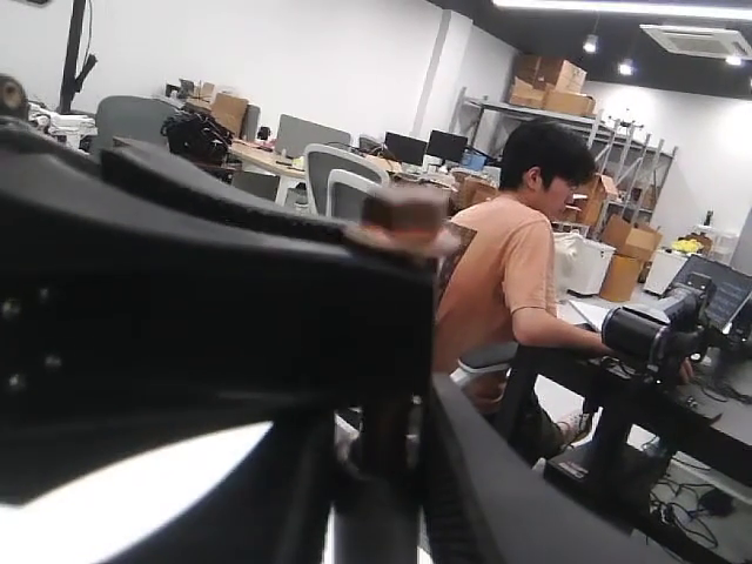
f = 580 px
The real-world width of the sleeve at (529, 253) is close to 0.12 m.
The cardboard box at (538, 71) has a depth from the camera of 6.51 m.
